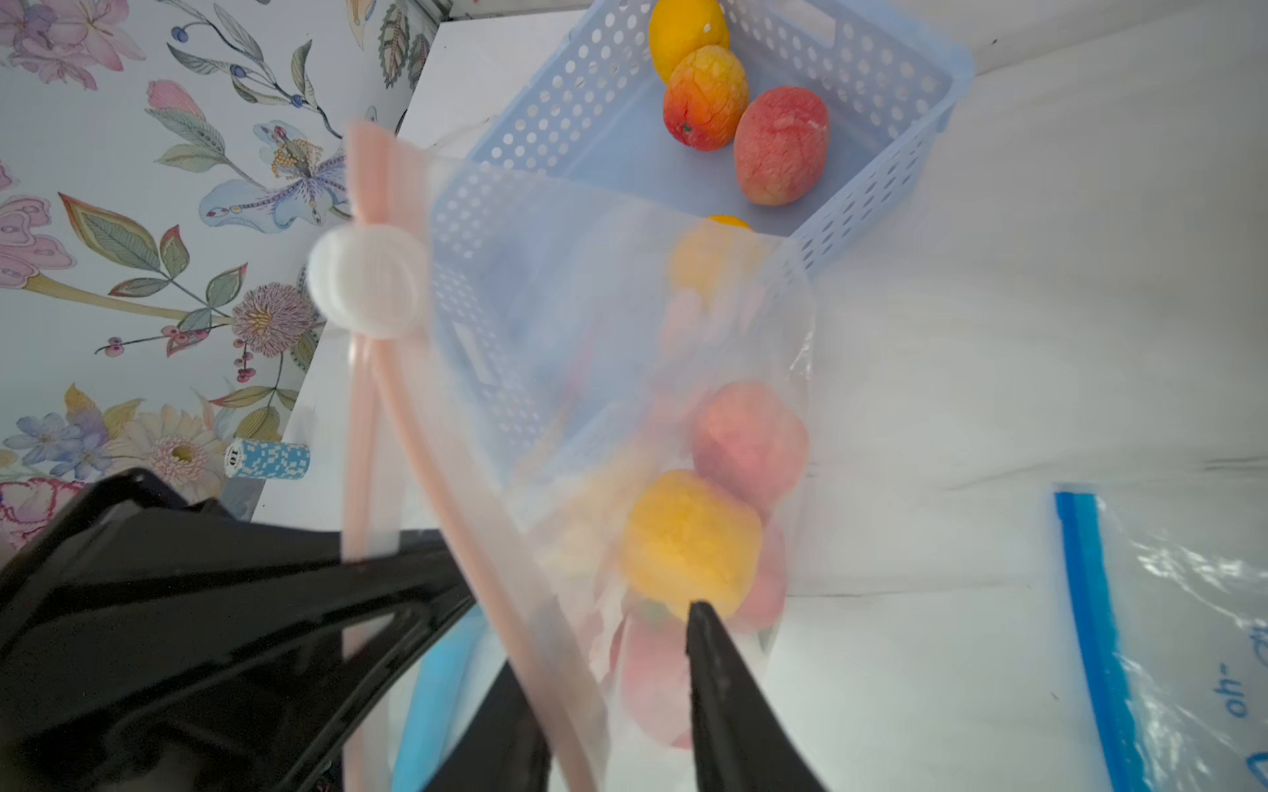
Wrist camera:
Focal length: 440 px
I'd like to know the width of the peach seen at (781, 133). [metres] 0.057
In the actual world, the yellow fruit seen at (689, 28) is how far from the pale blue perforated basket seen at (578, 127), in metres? 0.116
